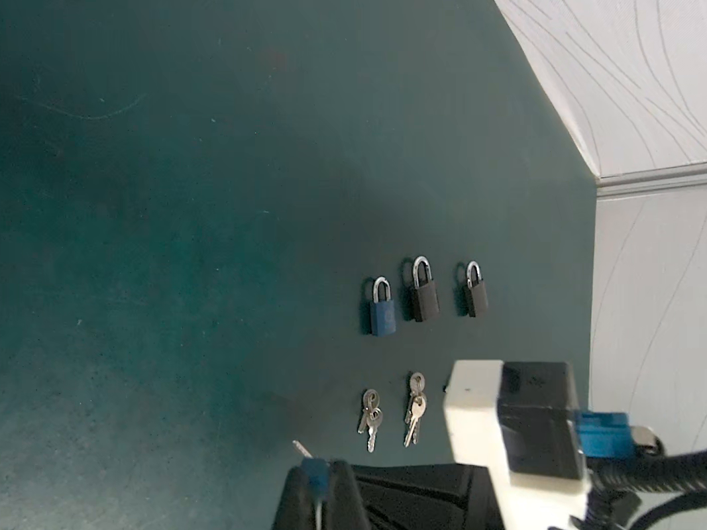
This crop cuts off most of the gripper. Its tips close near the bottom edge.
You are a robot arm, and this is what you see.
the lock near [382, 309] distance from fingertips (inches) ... 10.2
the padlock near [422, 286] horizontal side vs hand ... right
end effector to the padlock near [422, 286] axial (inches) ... 10.5
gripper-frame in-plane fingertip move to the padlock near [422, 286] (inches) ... right 4.0 / down 4.6
